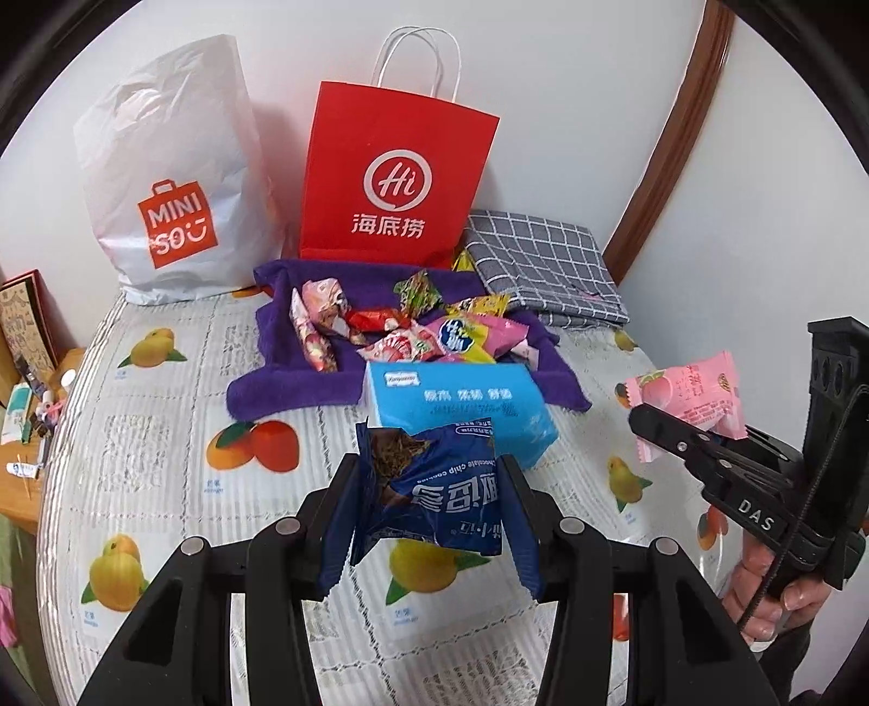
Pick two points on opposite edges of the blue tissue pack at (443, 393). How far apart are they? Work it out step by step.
Real size ≈ 16.6 cm
Endpoints: (366, 372), (554, 425)
Size in the image = √((554 − 366)² + (425 − 372)²) = 195 px
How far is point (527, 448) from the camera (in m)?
0.272
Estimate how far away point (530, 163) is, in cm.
49.3
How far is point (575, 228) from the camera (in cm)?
60.7
